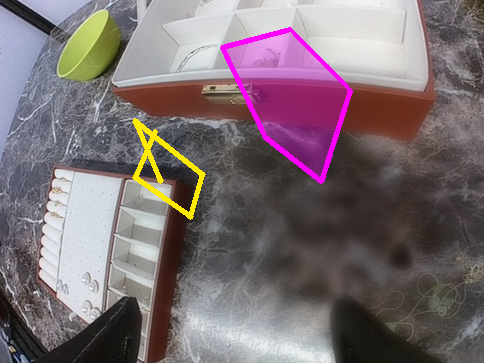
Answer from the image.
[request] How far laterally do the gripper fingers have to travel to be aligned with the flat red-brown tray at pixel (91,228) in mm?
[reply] That's 138 mm left.
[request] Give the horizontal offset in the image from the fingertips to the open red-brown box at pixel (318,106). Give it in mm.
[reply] From here, 48 mm right.
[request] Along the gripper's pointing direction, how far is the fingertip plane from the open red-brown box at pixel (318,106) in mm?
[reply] The open red-brown box at pixel (318,106): 87 mm.
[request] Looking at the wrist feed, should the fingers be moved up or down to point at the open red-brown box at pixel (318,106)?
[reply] Up, in the image.
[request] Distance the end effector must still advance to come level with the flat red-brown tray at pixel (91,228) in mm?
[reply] 117 mm more.
